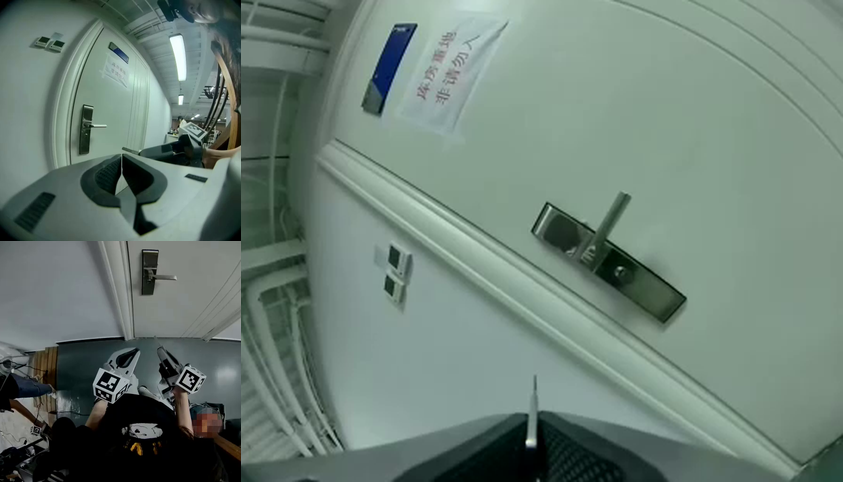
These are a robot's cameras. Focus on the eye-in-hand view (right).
the lock plate at pixel (x=608, y=265) / the spot at pixel (x=659, y=279) distance (meters): 0.103
viewer distance to the spot at pixel (x=515, y=331) (meters): 0.550
depth of the lock plate at pixel (x=608, y=265) (meters): 0.450
which farther the spot at pixel (x=512, y=131) vs the spot at pixel (x=661, y=147): spot at pixel (x=512, y=131)
Distance (the spot at pixel (x=515, y=331), the spot at pixel (x=355, y=317)) (meters): 0.803
distance camera to the spot at pixel (x=659, y=279) (meters): 0.422
the spot at pixel (x=355, y=317) minus the spot at pixel (x=418, y=308) depth (meters): 0.159
camera-to-spot at pixel (x=487, y=147) distance (meters): 0.511
